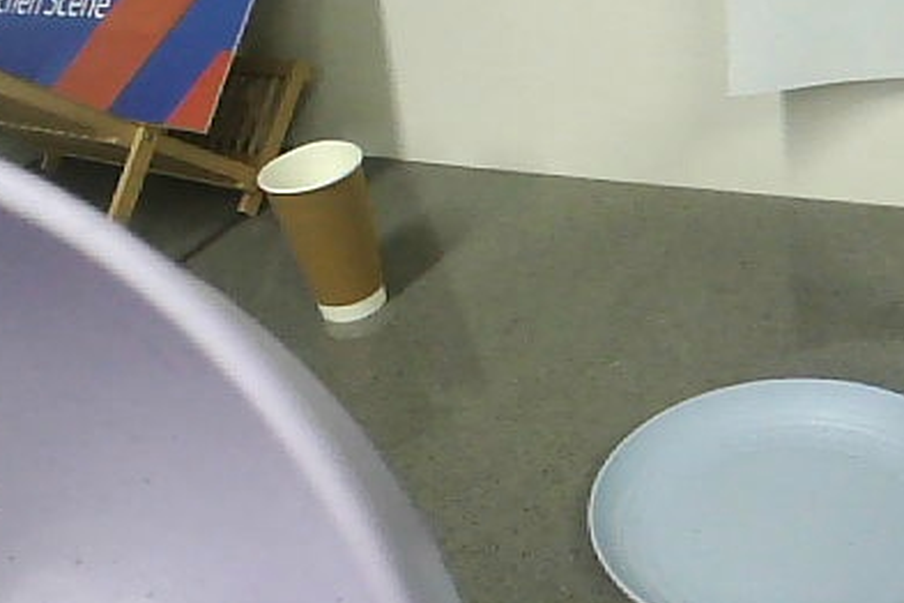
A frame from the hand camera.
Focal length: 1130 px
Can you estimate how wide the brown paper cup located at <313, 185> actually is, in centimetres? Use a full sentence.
In reality, the brown paper cup located at <313, 185> is 7 centimetres wide.
